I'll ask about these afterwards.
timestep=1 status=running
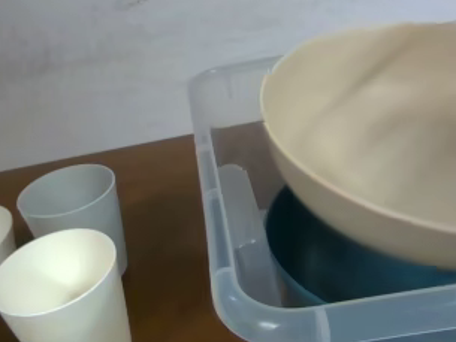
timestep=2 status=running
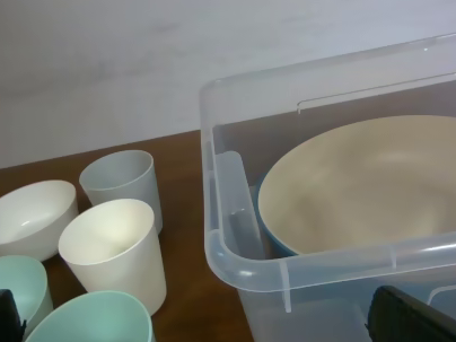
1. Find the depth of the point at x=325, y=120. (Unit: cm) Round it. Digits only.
40
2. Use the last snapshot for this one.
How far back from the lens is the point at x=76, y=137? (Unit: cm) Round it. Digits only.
64
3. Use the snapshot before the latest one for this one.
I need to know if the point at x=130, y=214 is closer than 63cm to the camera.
yep
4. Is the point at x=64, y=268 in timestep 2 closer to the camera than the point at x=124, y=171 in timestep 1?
yep
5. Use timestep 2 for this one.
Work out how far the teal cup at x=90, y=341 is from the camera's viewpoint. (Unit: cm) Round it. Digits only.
23
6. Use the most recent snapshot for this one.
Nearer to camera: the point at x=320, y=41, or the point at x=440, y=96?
point at x=440, y=96
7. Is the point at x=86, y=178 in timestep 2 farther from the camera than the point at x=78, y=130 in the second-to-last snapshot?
nope
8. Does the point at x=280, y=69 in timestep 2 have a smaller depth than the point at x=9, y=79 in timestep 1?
yep
